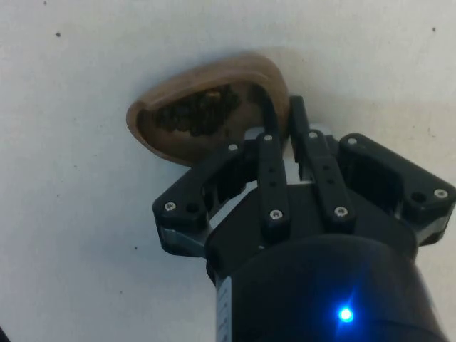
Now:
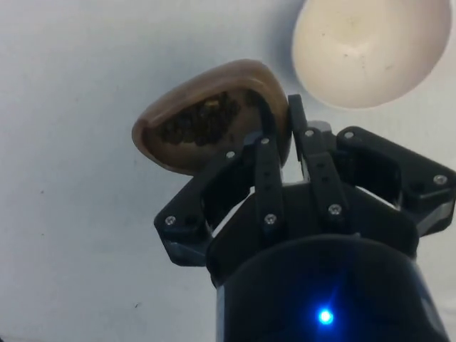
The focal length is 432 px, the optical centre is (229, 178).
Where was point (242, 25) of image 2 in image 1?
out of view
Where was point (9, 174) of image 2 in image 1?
[74, 198]
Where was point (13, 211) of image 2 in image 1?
[68, 241]
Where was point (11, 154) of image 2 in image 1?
[83, 176]
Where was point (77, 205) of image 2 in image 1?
[154, 249]
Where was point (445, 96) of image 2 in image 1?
out of view
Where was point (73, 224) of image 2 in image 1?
[143, 269]
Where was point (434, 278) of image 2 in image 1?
out of view
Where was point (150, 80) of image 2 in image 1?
[314, 109]
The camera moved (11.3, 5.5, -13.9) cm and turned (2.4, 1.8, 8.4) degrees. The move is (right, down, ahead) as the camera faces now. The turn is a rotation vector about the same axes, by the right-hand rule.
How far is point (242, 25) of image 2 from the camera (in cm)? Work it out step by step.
Match in image 1: out of view, so can't triangulate
Estimated depth ≈ 37.6 cm
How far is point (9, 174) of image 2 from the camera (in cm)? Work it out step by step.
Match in image 1: (74, 198)
Lens distortion: small
Without the rotation = (74, 198) rotated by (-2.4, -1.8, -8.4) degrees = (64, 240)
Parallax in y = 240 - 174 = 66 px
Pixels from centre = 240 - 178 = 62 px
Depth = (focal length * move down - pixels from centre * move ahead) / parallax = (432 * 5.5 - 62 * (-13.9)) / 66 = (2376 - (-861.8)) / 66 = 3237.8 / 66 = 49.1 cm
